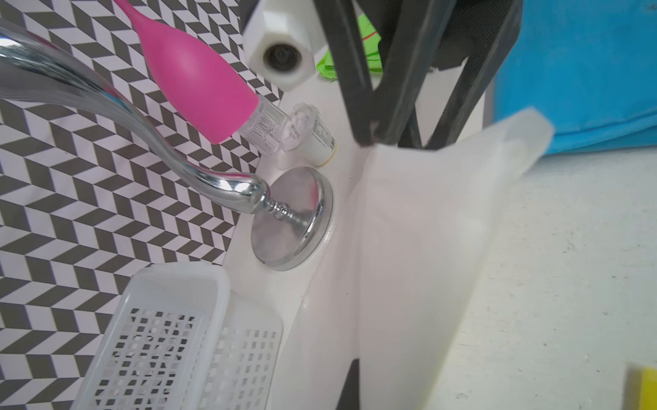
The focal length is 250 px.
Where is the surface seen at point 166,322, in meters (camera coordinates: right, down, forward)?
(-0.231, 0.160, 0.386)

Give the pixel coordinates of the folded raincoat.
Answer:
(409,252)

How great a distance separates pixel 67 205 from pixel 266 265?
0.835 ft

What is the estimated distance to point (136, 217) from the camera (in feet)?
1.321

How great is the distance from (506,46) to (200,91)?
0.912ft

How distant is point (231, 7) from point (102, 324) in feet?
1.821

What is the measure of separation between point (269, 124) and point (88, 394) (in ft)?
1.227

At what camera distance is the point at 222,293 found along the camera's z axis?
0.228 metres

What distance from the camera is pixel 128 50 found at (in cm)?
41.7

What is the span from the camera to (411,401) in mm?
57

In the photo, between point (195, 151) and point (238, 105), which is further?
point (195, 151)

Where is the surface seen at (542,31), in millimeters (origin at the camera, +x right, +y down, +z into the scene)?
(199, -151, 223)

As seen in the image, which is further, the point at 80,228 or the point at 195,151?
the point at 195,151

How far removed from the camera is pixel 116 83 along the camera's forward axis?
405 mm

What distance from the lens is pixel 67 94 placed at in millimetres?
230

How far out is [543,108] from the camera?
0.646 feet

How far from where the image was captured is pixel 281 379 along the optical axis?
10.86 inches

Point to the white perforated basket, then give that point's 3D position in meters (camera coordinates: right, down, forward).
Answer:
(172, 331), at (-0.228, 0.176, 0.393)

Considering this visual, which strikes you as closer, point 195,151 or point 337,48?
point 337,48
